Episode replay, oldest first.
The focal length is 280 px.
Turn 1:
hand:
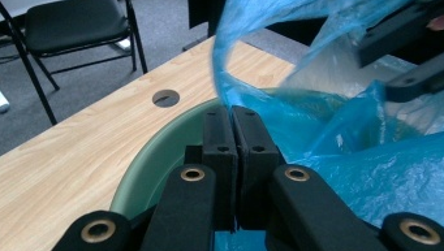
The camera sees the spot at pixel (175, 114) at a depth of 18.9 in.
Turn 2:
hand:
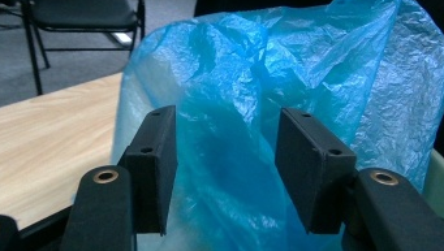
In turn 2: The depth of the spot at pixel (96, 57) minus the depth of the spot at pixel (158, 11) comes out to -23.3 in.
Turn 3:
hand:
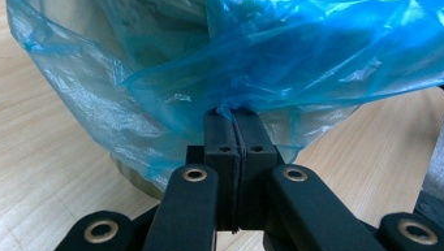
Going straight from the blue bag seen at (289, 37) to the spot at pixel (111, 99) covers 3.6 in.
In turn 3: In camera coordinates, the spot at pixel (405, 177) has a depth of 13.1 in.
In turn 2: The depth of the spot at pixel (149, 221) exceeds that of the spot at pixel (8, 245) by 1.1 in.
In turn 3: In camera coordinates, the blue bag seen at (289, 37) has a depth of 3.4 in.
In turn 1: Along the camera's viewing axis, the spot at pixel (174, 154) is 7.7 in out.
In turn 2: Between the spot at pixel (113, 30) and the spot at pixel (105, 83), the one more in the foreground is the spot at pixel (105, 83).
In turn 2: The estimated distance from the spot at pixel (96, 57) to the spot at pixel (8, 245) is 67.3 in.
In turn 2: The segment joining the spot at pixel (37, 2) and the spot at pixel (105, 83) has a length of 31.1 in.
